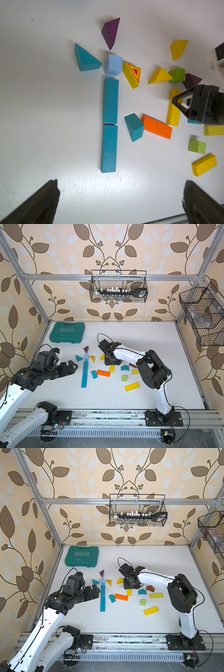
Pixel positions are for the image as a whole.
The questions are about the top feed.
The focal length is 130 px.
[INFO] the teal trapezoid block at x=133, y=126 breadth (cm): 4
[INFO] camera-to-teal trapezoid block at x=133, y=126 distance (cm): 28
[INFO] 3D dist the teal trapezoid block at x=133, y=126 to the orange bar at x=157, y=126 (cm): 7
